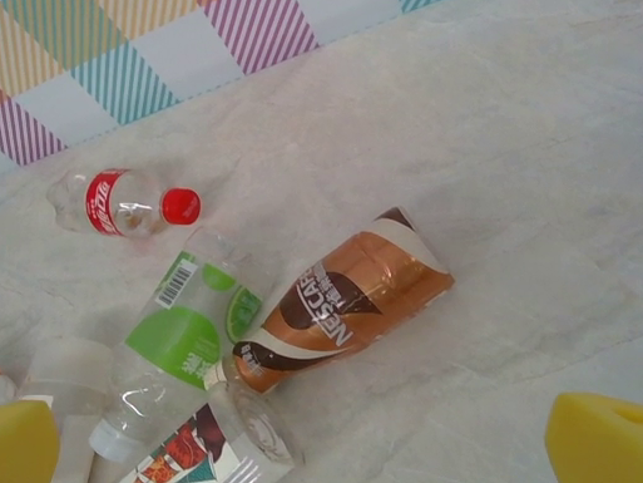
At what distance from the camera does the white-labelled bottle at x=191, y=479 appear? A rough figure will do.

Close to 24 cm.

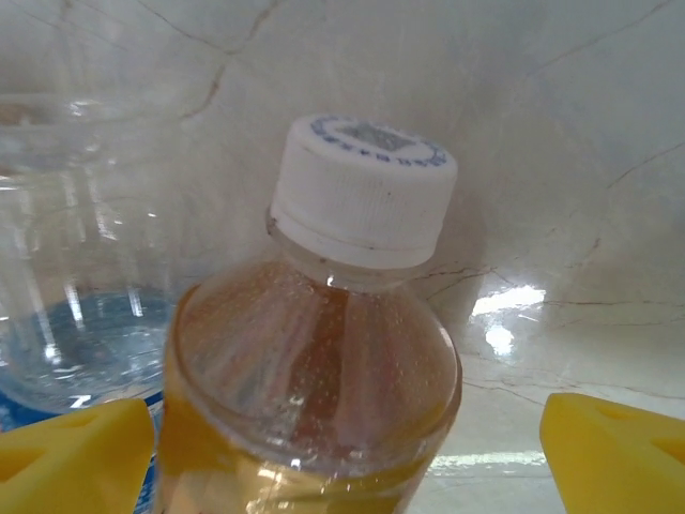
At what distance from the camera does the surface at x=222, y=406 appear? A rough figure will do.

Close to 7 cm.

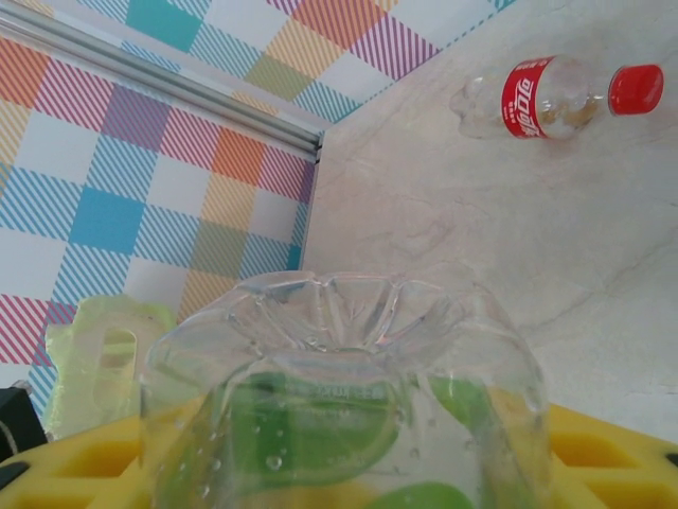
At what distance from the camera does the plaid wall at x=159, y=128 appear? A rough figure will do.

Close to 68 cm.

